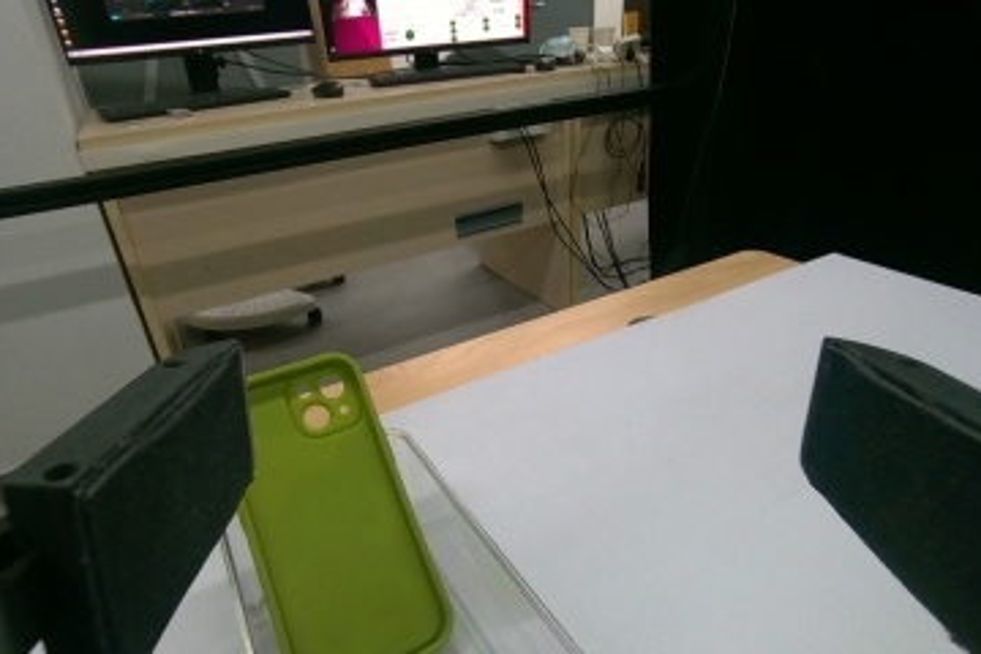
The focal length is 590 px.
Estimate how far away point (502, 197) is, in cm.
167.3
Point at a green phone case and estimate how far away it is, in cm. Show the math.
Pixel: (339, 519)
Opposite edges: (251, 543), (404, 494)
Apparent size = sqrt((404 - 251)^2 + (543 - 494)^2) = 161 px
True size ≈ 7.4 cm
Depth = focal length * true size / apparent size = 590 * 7.4 / 161 = 27.1 cm
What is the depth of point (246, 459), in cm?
8.9
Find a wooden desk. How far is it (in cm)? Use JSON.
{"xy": [333, 205], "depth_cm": 146.2}
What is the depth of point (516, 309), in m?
2.054
